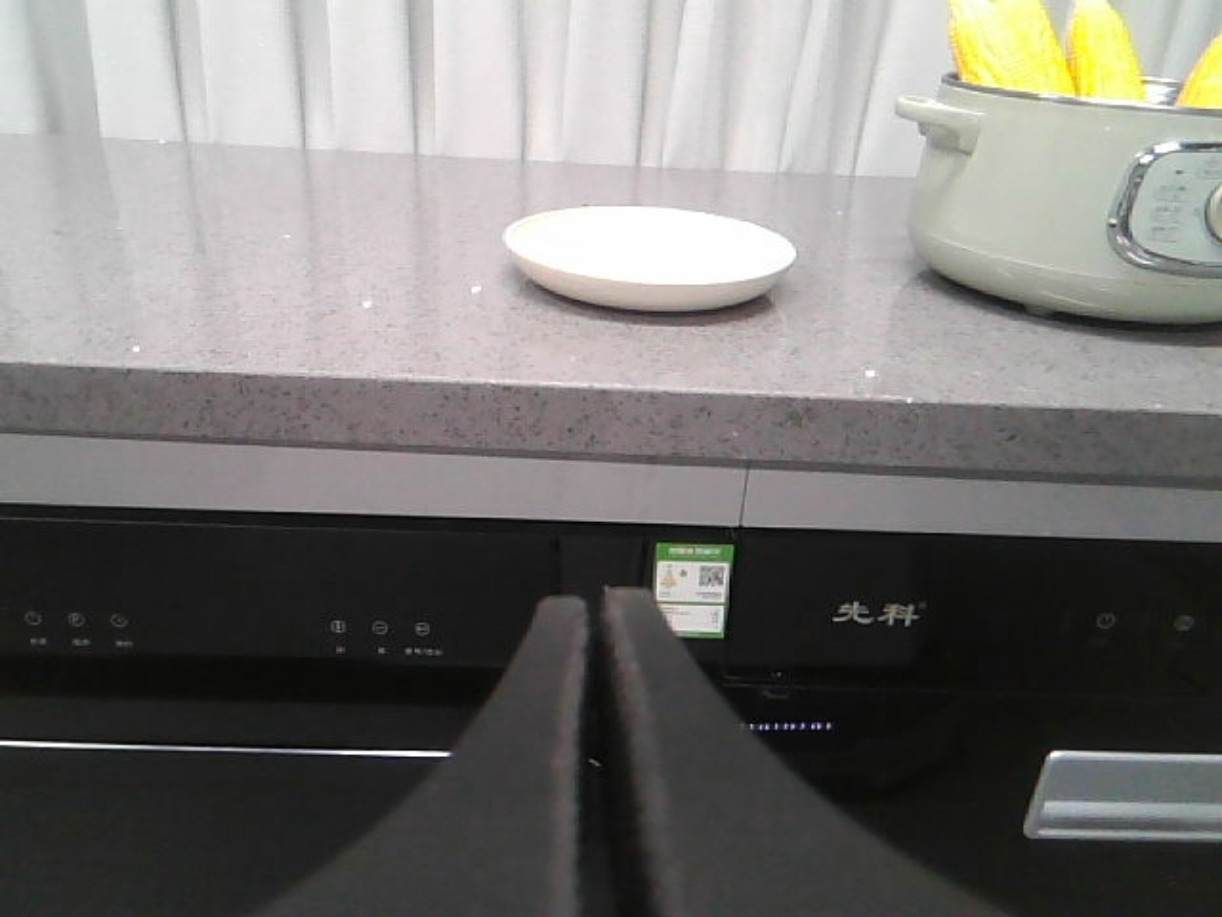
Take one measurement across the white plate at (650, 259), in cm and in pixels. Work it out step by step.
Actual span ≈ 18.7 cm
Edge pixels: (512, 259), (795, 259)
Span in pixels = 795 - 512 = 283 px
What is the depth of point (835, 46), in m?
1.002
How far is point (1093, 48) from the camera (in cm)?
69.1
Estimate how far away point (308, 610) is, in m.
0.547
